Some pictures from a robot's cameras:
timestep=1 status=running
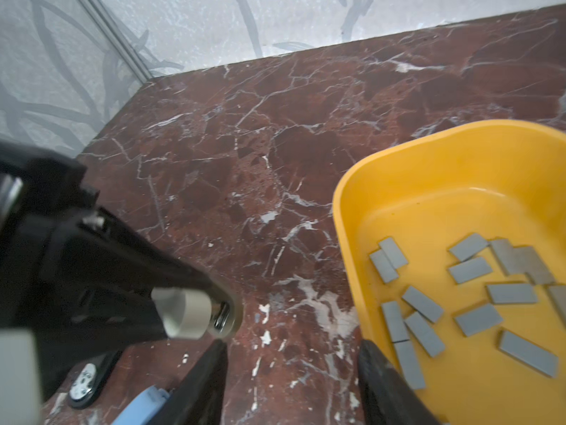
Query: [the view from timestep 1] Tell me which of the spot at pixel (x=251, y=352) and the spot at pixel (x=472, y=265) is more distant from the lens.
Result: spot at pixel (x=251, y=352)
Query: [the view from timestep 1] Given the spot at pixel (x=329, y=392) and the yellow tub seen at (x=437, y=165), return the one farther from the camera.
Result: yellow tub seen at (x=437, y=165)
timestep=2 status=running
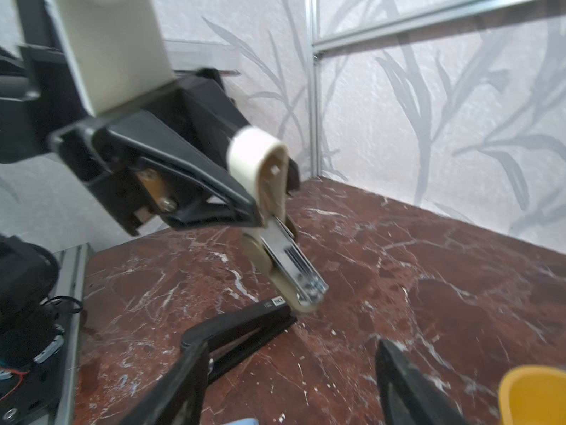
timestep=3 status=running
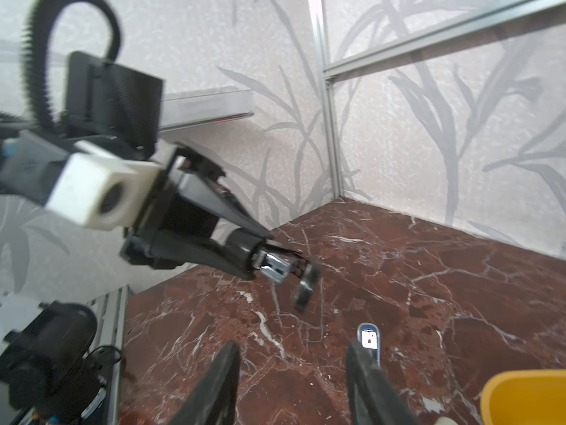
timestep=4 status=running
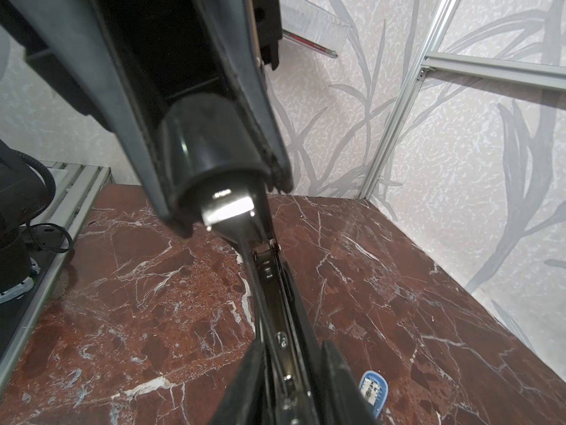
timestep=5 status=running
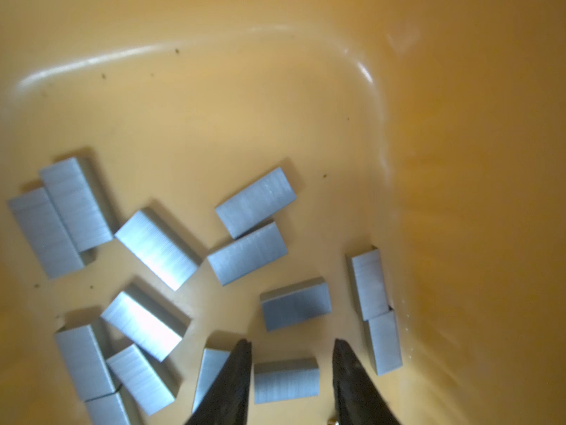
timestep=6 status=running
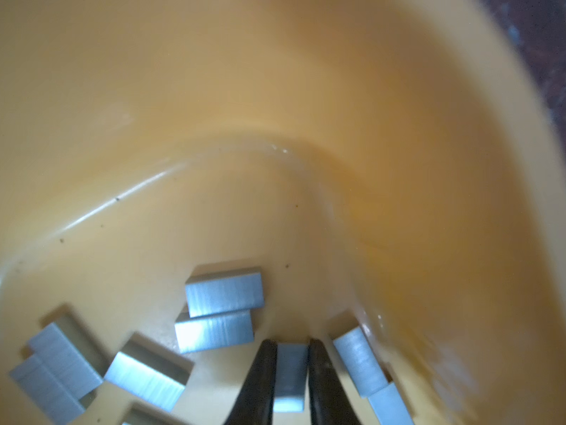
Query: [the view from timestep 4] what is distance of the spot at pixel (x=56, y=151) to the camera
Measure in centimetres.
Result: 50.5
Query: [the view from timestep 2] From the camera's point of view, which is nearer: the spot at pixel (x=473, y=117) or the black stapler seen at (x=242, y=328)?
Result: black stapler seen at (x=242, y=328)
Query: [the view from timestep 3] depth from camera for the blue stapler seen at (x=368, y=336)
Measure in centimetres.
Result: 31.3
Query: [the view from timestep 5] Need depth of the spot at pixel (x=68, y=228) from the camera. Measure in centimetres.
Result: 8.1
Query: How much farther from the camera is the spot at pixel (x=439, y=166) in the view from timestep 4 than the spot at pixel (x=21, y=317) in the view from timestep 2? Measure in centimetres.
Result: 31.5
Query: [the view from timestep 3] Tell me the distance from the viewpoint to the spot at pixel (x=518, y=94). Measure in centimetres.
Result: 41.8
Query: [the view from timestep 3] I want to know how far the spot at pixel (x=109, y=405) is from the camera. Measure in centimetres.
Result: 35.4
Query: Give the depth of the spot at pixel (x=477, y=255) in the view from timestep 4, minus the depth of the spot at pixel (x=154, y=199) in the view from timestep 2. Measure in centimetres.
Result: 38.6
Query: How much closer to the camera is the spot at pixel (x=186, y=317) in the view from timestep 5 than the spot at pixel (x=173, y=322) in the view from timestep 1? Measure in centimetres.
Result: 3.4
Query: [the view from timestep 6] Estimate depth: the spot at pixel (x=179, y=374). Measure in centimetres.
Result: 9.2
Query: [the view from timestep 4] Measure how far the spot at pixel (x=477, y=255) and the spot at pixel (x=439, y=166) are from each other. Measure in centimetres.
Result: 21.9
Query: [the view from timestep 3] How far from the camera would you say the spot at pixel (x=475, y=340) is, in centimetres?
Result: 31.9
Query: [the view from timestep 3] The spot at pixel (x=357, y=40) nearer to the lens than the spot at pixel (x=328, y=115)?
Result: yep
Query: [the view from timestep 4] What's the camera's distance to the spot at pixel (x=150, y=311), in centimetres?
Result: 30.4
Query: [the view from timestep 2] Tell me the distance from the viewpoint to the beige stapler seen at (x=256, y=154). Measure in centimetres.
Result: 9.4
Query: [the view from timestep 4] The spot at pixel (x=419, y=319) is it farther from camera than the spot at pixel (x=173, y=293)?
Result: yep
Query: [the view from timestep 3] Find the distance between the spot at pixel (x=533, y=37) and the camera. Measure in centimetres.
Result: 38.1
